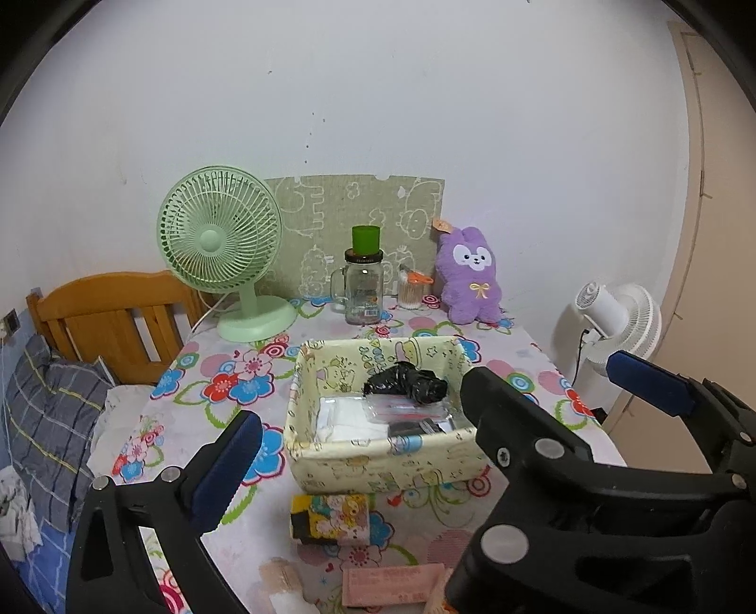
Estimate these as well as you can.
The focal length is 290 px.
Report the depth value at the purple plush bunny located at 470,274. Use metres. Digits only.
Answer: 0.567
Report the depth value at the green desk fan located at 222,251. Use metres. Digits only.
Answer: 0.376
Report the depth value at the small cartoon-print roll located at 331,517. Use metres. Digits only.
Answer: 0.227
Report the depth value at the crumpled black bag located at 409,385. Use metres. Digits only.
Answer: 0.327
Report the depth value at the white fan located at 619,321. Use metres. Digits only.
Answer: 0.592
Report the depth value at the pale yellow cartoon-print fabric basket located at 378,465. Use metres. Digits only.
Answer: 0.238
